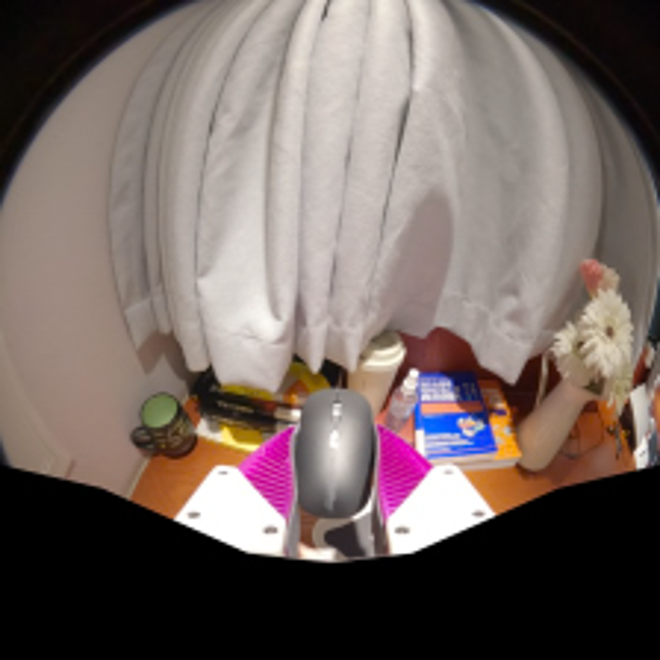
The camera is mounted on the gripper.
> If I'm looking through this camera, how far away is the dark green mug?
Around 32.9 centimeters.
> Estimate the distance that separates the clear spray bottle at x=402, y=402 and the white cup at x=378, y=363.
Around 8.3 centimeters.
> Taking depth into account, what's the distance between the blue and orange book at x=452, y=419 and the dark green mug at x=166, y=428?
Around 49.3 centimeters.
